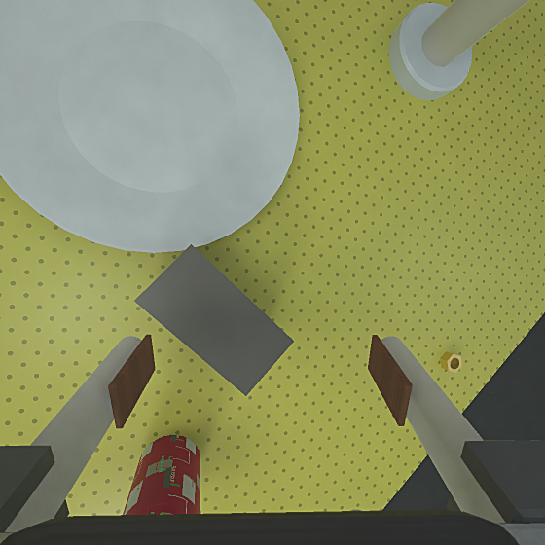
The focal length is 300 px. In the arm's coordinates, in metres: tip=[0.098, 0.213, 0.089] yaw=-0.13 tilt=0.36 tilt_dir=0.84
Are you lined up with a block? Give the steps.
Block: pixel (215, 319)
Where the gripper would land: (241, 323)
Offset right in the image ≈ -0.018 m
Offset up in the image ≈ 0.004 m
Image right, in the arm's axes = (cos(yaw), sin(yaw)) = (cos(-0.13), sin(-0.13)) = (0.992, -0.130)
Image up, in the arm's axes = (-sin(yaw), cos(yaw)) = (0.130, 0.992)
Move = offset right * image right + offset up * image up = -0.018 * (0.992, -0.130) + 0.004 * (0.130, 0.992) = (-0.017, 0.006) m
Target = tip + move = (0.098, 0.213) + (-0.017, 0.006) = (0.081, 0.219) m
Distance to move = sqrt((-0.017)^2 + 0.006^2) = 0.018 m
Lined up (within 0.02 m)? 0.018 < 0.02, so yes
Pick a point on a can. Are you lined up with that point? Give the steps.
Can: pixel (166, 479)
Where the gripper would land: (241, 323)
Offset right in the image ≈ -0.051 m
Offset up in the image ≈ -0.112 m
Image right, in the arm's axes = (cos(yaw), sin(yaw)) = (cos(-0.13), sin(-0.13)) = (0.992, -0.130)
Image up, in the arm's axes = (-sin(yaw), cos(yaw)) = (0.130, 0.992)
Move = offset right * image right + offset up * image up = -0.051 * (0.992, -0.130) + (-0.112) * (0.130, 0.992) = (-0.065, -0.104) m
Target = tip + move = (0.098, 0.213) + (-0.065, -0.104) = (0.033, 0.109) m
Distance to move = sqrt((-0.065)^2 + (-0.104)^2) = 0.123 m
Lined up (within 0.02 m)? 0.123 >= 0.02, so no
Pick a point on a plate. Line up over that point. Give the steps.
Plate: pixel (145, 117)
Where the gripper would land: (241, 323)
Offset right in the image ≈ -0.074 m
Offset up in the image ≈ 0.168 m
Image right, in the arm's axes = (cos(yaw), sin(yaw)) = (cos(-0.13), sin(-0.13)) = (0.992, -0.130)
Image up, in the arm's axes = (-sin(yaw), cos(yaw)) = (0.130, 0.992)
Move = offset right * image right + offset up * image up = -0.074 * (0.992, -0.130) + 0.168 * (0.130, 0.992) = (-0.052, 0.176) m
Target = tip + move = (0.098, 0.213) + (-0.052, 0.176) = (0.046, 0.389) m
Distance to move = sqrt((-0.052)^2 + 0.176^2) = 0.184 m
Lined up before the move (within 0.02 m)? 0.184 >= 0.02, so no
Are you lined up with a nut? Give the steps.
Nut: pixel (454, 362)
Where the gripper would land: (241, 323)
Offset right in the image ≈ 0.255 m
Offset up in the image ≈ -0.068 m
Image right, in the arm's axes = (cos(yaw), sin(yaw)) = (cos(-0.13), sin(-0.13)) = (0.992, -0.130)
Image up, in the arm's axes = (-sin(yaw), cos(yaw)) = (0.130, 0.992)
Move = offset right * image right + offset up * image up = 0.255 * (0.992, -0.130) + (-0.068) * (0.130, 0.992) = (0.244, -0.101) m
Target = tip + move = (0.098, 0.213) + (0.244, -0.101) = (0.342, 0.112) m
Distance to move = sqrt(0.244^2 + (-0.101)^2) = 0.264 m
Lined up (within 0.02 m)? 0.264 >= 0.02, so no
